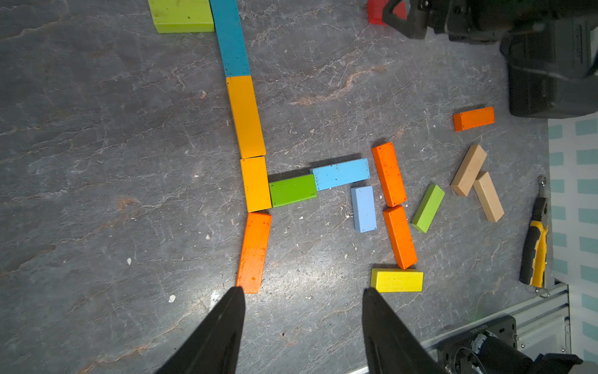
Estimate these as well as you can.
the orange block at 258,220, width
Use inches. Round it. roughly 1 inch
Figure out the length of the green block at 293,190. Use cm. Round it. I'd put the green block at 293,190 at 6 centimetres.
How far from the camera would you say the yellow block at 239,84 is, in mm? Around 245 millimetres.
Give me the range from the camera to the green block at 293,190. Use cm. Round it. Roughly 27 centimetres.
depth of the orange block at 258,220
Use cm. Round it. Estimated at 25 centimetres.
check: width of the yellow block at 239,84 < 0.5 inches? Nope.
